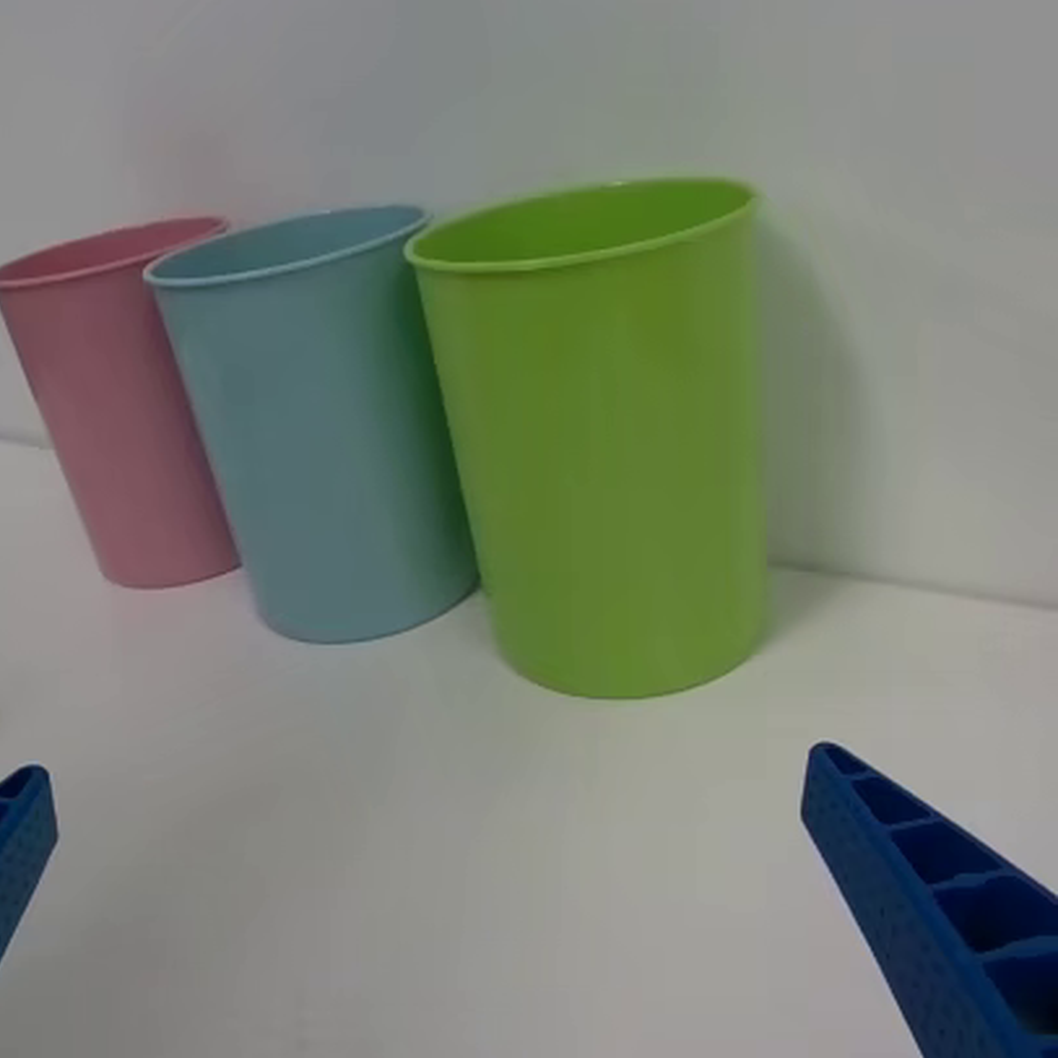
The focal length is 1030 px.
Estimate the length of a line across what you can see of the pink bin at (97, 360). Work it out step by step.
Actual span ≈ 26.4 cm
Edge pixels: (102, 231), (168, 584)
Span in the image = sqrt((168 - 102)^2 + (584 - 231)^2) = 359 px
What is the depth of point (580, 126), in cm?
54.5
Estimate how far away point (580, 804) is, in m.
0.445
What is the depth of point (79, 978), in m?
0.411
